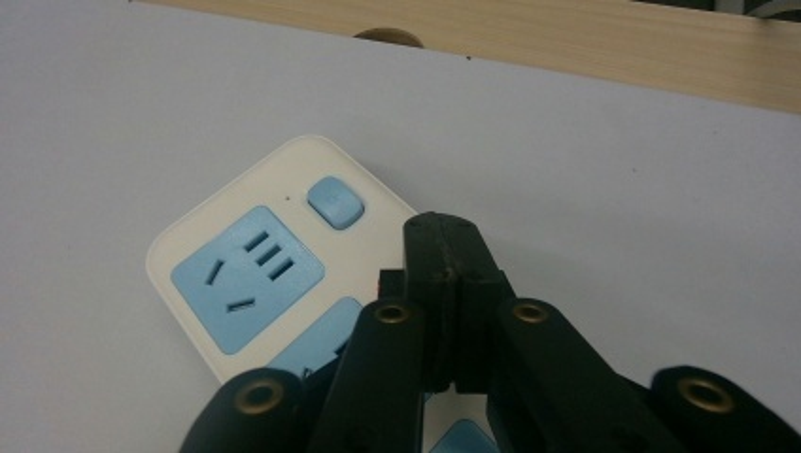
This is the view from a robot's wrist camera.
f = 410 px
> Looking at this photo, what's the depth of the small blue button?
About 12.6 cm from the camera.
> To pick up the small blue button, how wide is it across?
It measures about 1.2 cm.
